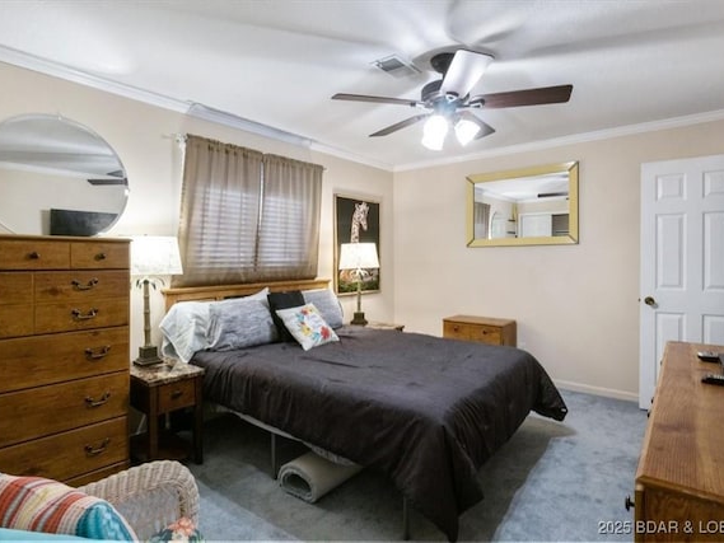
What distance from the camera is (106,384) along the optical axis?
2.30 meters

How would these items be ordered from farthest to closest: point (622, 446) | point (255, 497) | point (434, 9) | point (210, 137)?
point (210, 137) → point (622, 446) → point (255, 497) → point (434, 9)

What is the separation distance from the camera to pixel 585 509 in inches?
82.0

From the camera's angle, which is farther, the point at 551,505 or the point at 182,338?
the point at 182,338

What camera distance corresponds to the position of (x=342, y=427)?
203cm

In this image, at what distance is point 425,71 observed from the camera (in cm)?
252

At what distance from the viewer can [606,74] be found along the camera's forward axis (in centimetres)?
256

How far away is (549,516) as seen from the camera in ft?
6.68

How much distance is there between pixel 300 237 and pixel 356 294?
3.56 feet

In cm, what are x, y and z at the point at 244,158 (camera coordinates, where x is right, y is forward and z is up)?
(-100, 347, 97)

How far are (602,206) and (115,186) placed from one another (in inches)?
160

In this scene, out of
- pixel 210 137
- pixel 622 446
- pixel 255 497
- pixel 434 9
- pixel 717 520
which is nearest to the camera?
pixel 717 520

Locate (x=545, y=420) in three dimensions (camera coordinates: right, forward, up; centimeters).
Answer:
(150, 323, -122)

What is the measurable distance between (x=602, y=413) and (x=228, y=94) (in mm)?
3911

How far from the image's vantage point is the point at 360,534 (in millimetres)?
1941

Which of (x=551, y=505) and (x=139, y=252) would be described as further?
(x=139, y=252)

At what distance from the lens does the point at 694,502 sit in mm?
824

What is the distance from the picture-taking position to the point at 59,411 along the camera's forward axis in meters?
2.12

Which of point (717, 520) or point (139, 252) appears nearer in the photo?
point (717, 520)

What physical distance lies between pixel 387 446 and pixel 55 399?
67.8 inches

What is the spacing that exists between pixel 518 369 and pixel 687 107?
2527mm

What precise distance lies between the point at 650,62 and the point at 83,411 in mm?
3852

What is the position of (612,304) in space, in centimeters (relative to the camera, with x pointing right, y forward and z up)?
(235, 369, -31)
